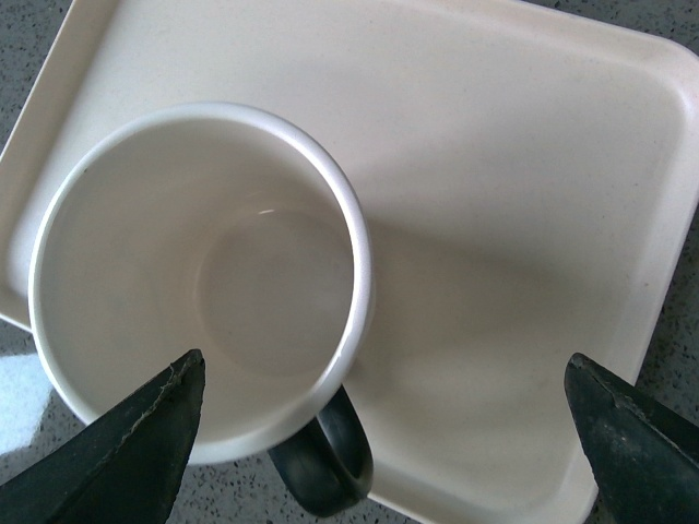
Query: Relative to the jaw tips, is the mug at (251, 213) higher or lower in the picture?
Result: higher
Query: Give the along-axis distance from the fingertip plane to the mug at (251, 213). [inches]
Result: 4.2
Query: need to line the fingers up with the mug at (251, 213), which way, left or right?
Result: left
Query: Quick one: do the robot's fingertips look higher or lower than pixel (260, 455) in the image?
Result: higher
